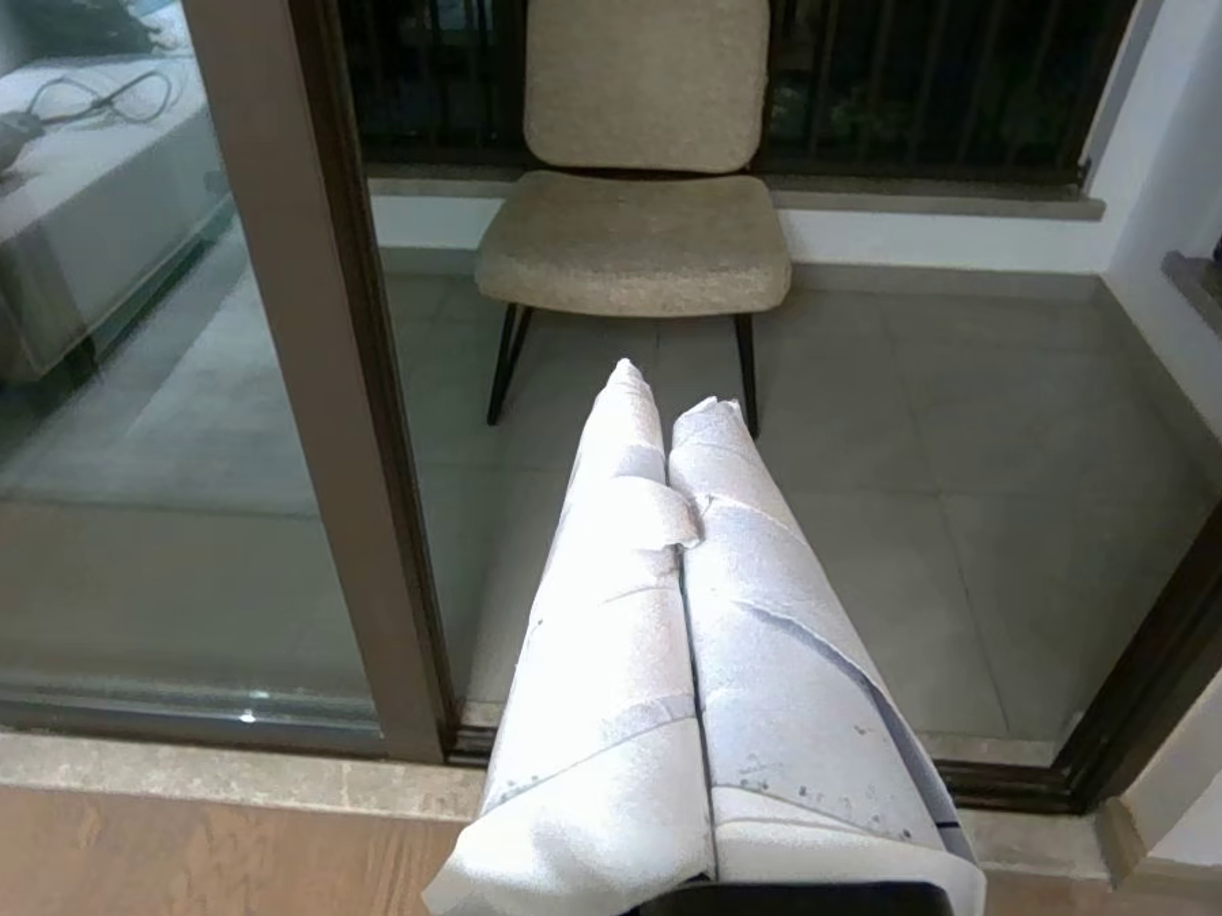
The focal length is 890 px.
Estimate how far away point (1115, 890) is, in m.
1.19
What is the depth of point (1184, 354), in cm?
198.9
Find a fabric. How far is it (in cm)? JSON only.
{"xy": [602, 247], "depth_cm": 180.3}
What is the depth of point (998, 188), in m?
2.27
